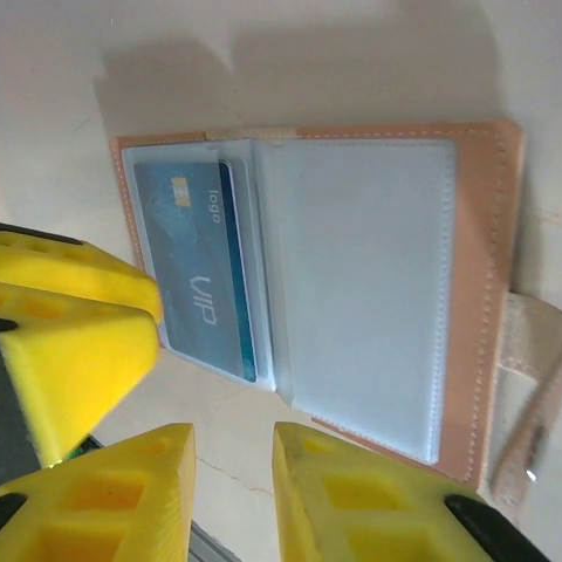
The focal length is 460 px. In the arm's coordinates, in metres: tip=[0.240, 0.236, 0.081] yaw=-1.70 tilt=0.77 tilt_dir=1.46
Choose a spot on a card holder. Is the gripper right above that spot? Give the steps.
Card holder: pixel (482, 282)
Spot straight below the gripper: (378, 330)
Error right in the image ≈ 0.021 m
Error up in the image ≈ 0.023 m
Image right, in the arm's axes = (cos(yaw), sin(yaw)) = (cos(-1.70), sin(-1.70)) = (-0.129, -0.992)
Image up, in the arm's axes = (-sin(yaw), cos(yaw)) = (0.992, -0.129)
Move = error right × image right + error up × image up = 0.021 × (-0.129, -0.992) + 0.023 × (0.992, -0.129) = (0.020, -0.024) m
Goal = tip + move = (0.240, 0.236) + (0.020, -0.024) = (0.260, 0.212) m
Distance to move = √(0.020² + (-0.024)²) = 0.031 m
Lined up (within 0.02 m)? 0.031 ≥ 0.02, so no
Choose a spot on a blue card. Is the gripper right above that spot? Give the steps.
Blue card: pixel (201, 275)
Spot straight below the gripper: (378, 330)
Error right in the image ≈ -0.071 m
Error up in the image ≈ -0.006 m (as if seen from straight overhead; perspective puts the point's pixel above the landing spot)
Image right, in the arm's axes = (cos(yaw), sin(yaw)) = (cos(-1.70), sin(-1.70)) = (-0.129, -0.992)
Image up, in the arm's axes = (-sin(yaw), cos(yaw)) = (0.992, -0.129)
Move = error right × image right + error up × image up = -0.071 × (-0.129, -0.992) + (-0.006) × (0.992, -0.129) = (0.003, 0.071) m
Goal = tip + move = (0.240, 0.236) + (0.003, 0.071) = (0.243, 0.307) m
Distance to move = √(0.003² + 0.071²) = 0.071 m
Lined up (within 0.02 m)? 0.071 ≥ 0.02, so no
